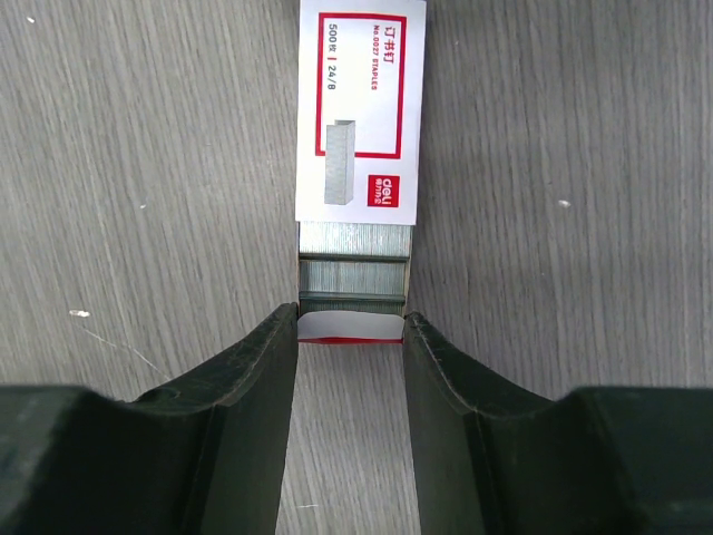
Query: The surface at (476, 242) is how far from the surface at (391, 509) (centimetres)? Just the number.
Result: 12
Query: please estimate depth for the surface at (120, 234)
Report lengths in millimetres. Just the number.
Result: 170
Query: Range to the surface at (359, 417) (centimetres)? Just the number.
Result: 18
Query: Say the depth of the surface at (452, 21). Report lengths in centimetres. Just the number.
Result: 15
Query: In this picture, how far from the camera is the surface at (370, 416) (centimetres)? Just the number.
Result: 18
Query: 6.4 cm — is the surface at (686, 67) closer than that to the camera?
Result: No.
